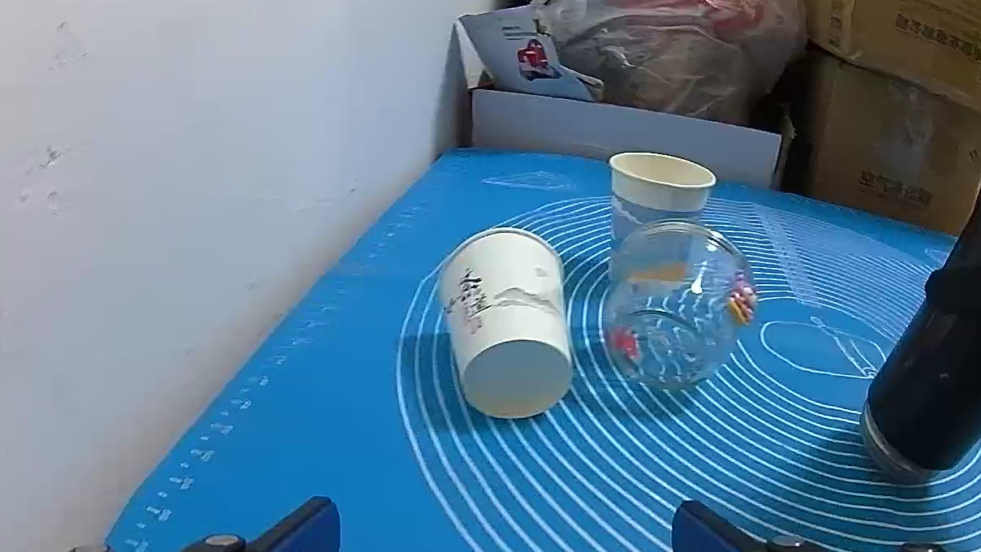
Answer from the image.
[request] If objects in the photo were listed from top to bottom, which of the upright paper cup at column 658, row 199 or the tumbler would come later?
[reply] the tumbler
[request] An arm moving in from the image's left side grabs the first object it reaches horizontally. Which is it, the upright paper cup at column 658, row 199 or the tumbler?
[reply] the upright paper cup
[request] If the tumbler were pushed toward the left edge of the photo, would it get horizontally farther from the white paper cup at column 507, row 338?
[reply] no
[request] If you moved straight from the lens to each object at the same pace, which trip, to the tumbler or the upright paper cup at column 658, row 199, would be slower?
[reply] the upright paper cup
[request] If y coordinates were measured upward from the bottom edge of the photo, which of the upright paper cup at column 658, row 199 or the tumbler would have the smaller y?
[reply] the tumbler
